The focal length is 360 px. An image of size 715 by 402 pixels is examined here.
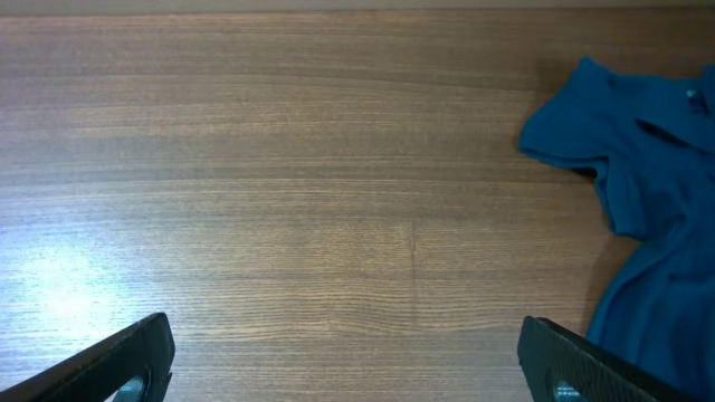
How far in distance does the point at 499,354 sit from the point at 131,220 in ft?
1.153

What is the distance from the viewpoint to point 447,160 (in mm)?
376

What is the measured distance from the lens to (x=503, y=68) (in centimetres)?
42.7

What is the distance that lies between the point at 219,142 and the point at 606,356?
36.8 cm

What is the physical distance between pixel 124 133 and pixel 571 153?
46.0cm

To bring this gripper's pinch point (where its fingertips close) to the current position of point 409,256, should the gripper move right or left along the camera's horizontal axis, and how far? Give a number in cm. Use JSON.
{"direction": "right", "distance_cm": 5.1}

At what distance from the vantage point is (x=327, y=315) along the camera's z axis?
12.26 inches

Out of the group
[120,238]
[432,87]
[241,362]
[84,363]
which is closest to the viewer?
[84,363]

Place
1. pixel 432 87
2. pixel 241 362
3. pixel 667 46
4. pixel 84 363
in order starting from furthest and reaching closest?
1. pixel 667 46
2. pixel 432 87
3. pixel 241 362
4. pixel 84 363

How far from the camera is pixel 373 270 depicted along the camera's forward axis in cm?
32.8

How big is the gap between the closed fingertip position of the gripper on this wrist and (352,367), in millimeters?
226

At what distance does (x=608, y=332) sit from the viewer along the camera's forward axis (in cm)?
30.5

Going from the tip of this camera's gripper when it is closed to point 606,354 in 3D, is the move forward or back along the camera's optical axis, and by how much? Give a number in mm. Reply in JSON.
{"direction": "back", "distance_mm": 24}

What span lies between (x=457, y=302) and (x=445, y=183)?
0.380 ft

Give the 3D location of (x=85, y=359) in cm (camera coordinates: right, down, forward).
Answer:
(-5.0, 2.9, 6.6)

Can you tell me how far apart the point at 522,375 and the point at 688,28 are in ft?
1.636

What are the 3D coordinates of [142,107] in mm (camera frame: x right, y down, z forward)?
(-228, -99, 386)

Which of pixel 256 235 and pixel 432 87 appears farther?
pixel 432 87

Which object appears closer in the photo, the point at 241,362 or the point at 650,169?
the point at 241,362

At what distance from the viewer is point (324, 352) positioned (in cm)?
30.0

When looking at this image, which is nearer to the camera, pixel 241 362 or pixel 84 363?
pixel 84 363

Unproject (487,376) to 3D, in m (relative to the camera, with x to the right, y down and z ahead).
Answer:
(0.110, 0.146, 0.297)

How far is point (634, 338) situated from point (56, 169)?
54.8cm

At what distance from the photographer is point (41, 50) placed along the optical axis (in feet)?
1.352

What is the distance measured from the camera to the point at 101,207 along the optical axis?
0.342m

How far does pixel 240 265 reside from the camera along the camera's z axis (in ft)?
1.067

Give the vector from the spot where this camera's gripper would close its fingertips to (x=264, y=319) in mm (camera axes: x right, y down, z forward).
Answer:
(-77, 67, 213)
